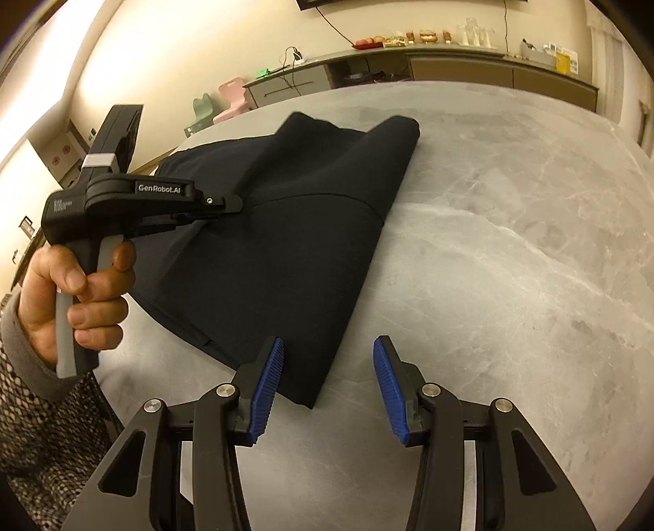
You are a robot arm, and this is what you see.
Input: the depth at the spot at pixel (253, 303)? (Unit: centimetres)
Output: 15.0
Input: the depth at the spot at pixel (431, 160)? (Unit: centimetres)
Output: 21.3
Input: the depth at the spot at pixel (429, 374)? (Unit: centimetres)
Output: 11.4
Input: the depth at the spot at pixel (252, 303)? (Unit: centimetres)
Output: 15.0
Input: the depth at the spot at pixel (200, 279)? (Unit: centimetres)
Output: 17.5
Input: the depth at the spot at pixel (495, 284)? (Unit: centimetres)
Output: 12.9
